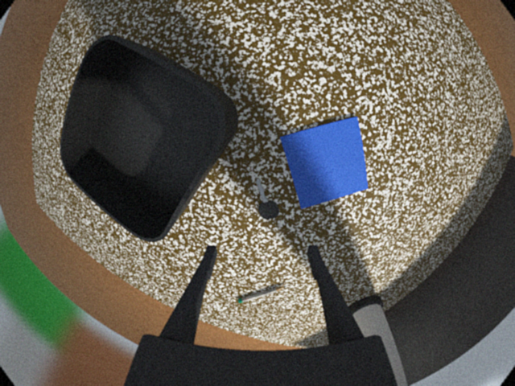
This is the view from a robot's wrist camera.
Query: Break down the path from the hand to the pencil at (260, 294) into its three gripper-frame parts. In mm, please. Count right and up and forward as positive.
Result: (-1, -188, 89)
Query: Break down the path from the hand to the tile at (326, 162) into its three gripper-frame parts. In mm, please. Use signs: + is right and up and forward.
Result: (73, 53, 86)
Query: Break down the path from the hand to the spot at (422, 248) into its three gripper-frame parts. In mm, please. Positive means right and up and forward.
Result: (316, -101, 85)
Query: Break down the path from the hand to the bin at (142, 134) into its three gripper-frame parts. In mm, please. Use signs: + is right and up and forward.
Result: (-150, 89, 94)
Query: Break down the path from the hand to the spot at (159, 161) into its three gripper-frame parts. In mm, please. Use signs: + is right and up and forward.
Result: (-129, 52, 94)
